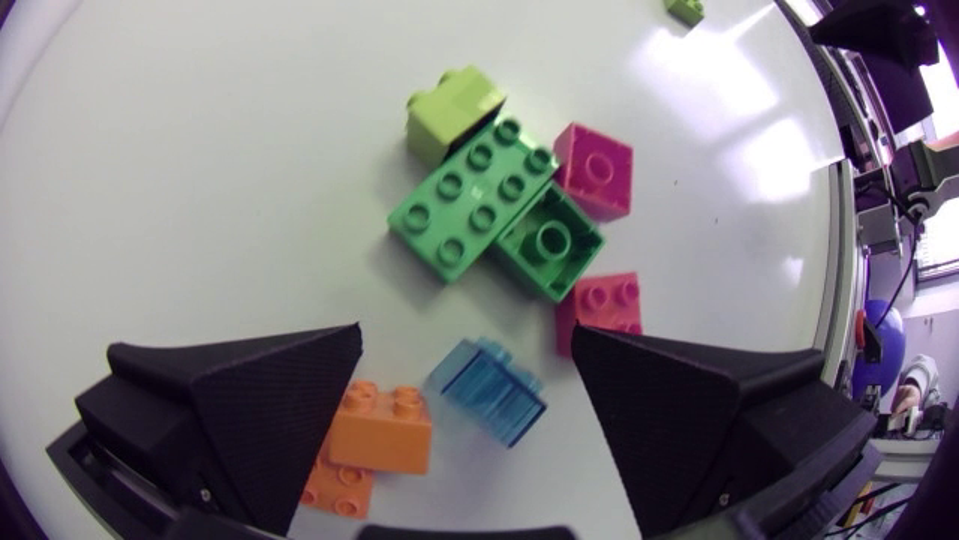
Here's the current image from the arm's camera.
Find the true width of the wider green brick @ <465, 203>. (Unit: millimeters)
31 millimeters

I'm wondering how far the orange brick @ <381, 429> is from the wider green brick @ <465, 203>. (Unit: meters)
0.081 meters

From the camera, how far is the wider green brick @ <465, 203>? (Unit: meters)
0.118 meters

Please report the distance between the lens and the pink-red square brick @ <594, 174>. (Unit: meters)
0.132 meters

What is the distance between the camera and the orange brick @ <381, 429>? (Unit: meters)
0.094 meters

